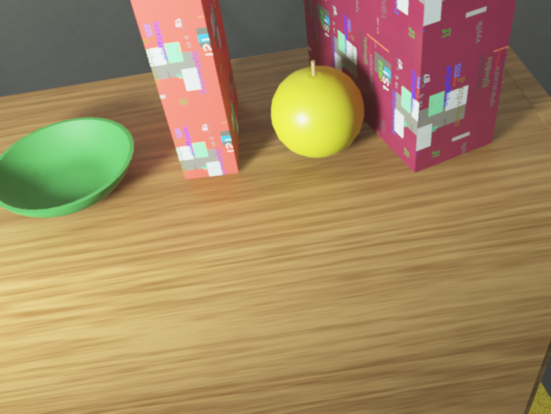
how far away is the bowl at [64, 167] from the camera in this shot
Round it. 17 inches.
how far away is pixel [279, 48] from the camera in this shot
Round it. 68 inches.
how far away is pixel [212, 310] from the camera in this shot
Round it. 16 inches.
